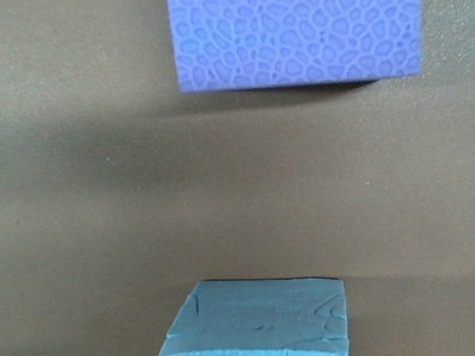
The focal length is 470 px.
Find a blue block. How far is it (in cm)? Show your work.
Pixel: (273, 16)
Opposite edges: (170, 18), (420, 18)
Span in pixels = 420 - 170 = 250 px
Real span ≈ 5.4 cm
Distance from the camera = focal length * real span / span in pixels = 470 * 5.4 / 250 = 10.2 cm
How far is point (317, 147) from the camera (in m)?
0.168
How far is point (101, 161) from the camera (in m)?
0.173
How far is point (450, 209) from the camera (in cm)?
17.3
